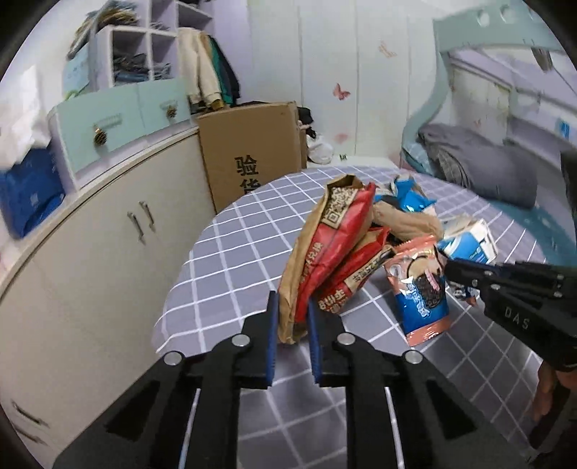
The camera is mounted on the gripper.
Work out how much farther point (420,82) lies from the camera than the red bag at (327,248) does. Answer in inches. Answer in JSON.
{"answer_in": 39.9}
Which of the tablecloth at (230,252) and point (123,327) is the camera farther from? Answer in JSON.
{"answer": "point (123,327)"}
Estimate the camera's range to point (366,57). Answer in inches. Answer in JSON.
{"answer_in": 43.4}
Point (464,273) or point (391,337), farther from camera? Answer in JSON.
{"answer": "point (391,337)"}
